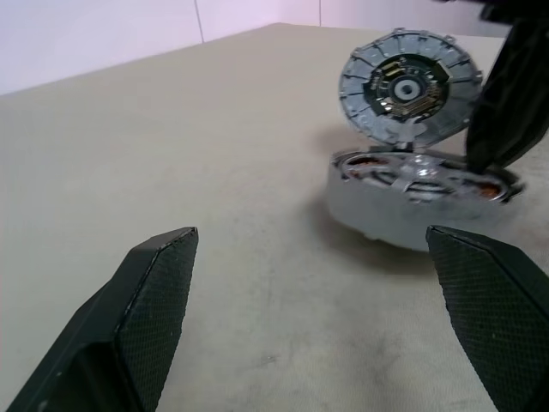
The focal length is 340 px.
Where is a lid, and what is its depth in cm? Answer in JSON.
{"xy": [410, 86], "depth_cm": 19.0}
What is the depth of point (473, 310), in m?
0.079
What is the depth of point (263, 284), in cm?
16.4
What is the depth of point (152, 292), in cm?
7.0
